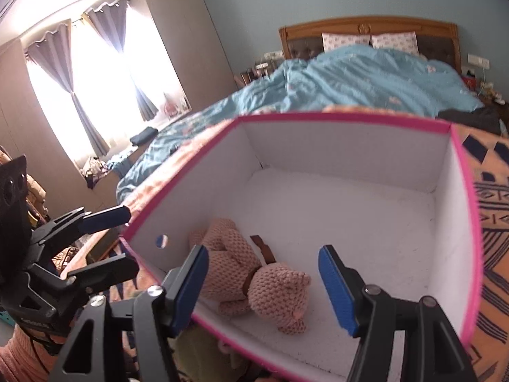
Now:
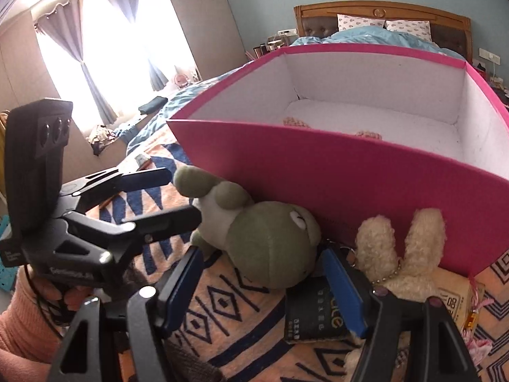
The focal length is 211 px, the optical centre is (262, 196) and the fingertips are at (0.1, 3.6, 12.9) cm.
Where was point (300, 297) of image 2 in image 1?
out of view
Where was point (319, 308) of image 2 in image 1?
out of view
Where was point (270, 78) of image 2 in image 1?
[229, 152]
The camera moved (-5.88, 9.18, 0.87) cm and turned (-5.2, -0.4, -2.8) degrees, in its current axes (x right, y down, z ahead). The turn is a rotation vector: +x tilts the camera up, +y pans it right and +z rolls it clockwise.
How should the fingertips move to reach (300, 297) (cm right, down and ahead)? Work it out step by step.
Match in image 1: out of view, so can't triangulate
Estimated depth ≈ 12.8 cm
Right of the camera ≈ 2.5 cm
Down from the camera ≈ 6.8 cm
Offset = (right, down, depth) − fingertips = (2.5, 6.8, 12.8) − (0.1, 3.6, 12.9) = (2.4, 3.2, -0.1) cm
Between the fingers? no
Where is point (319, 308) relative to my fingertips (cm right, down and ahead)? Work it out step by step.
Match in image 1: out of view, so can't triangulate
Estimated depth ≈ 11.8 cm
Right of the camera ≈ 3.7 cm
Down from the camera ≈ 7.3 cm
Offset = (right, down, depth) − fingertips = (3.7, 7.3, 11.8) − (0.1, 3.6, 12.9) = (3.6, 3.7, -1.1) cm
Between the fingers? no
